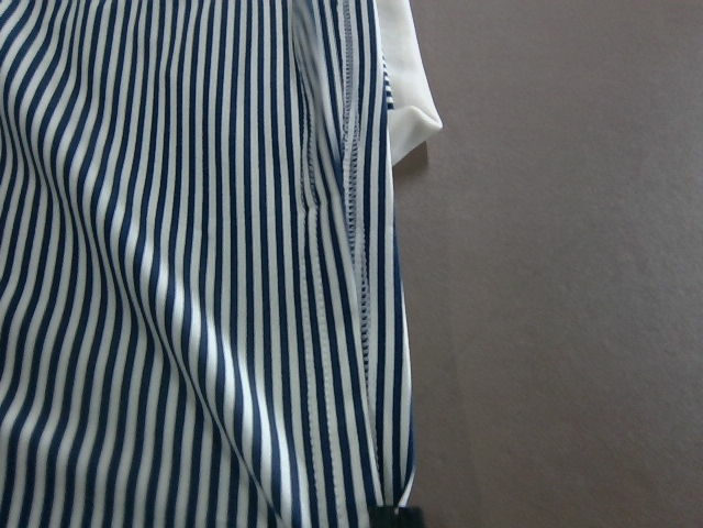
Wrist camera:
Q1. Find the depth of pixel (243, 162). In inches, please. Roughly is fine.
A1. 9

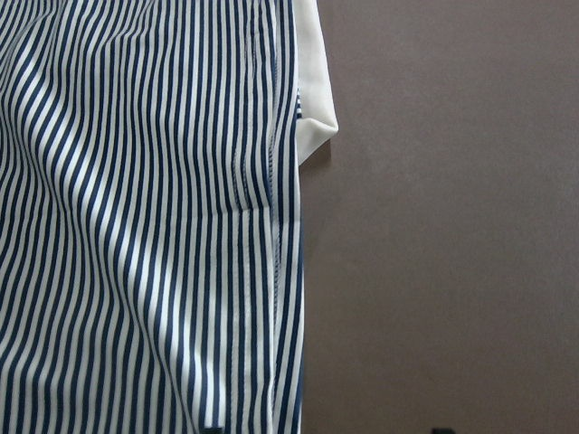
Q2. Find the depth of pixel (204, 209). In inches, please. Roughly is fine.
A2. 9

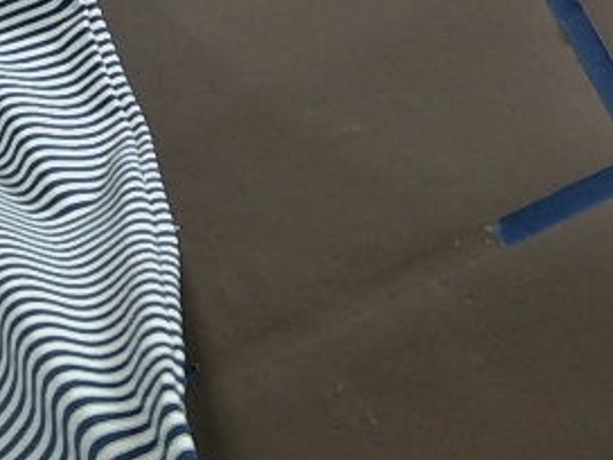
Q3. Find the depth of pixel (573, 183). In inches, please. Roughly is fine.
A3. 15

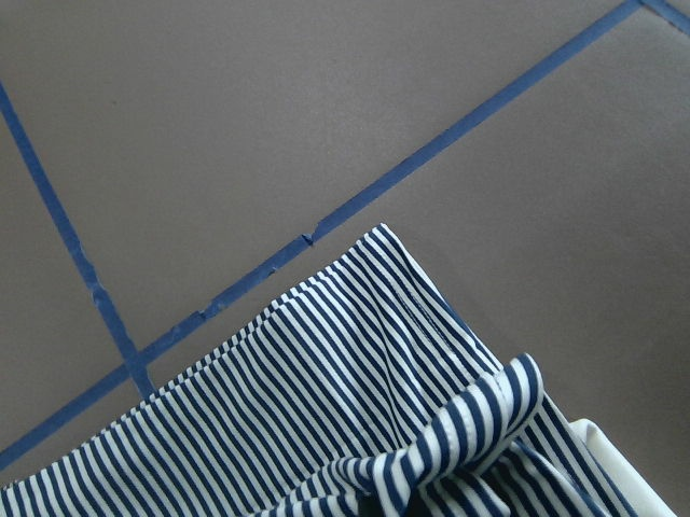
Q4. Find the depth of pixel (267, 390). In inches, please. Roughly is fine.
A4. 11

